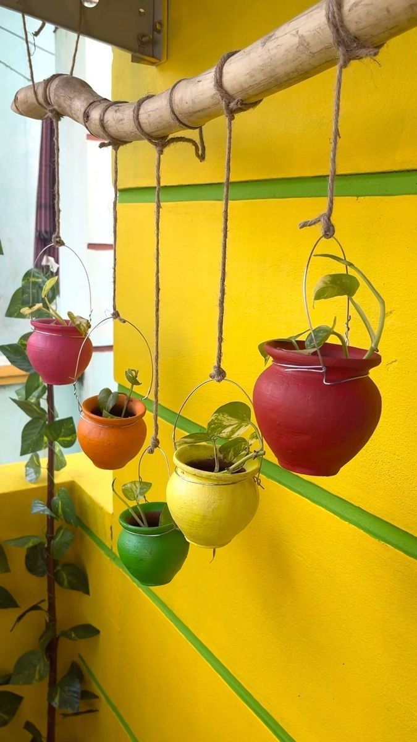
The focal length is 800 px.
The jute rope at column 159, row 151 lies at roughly 1.049 meters from the camera.
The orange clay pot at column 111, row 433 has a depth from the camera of 1.068 meters.
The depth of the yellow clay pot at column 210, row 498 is 0.860 meters.
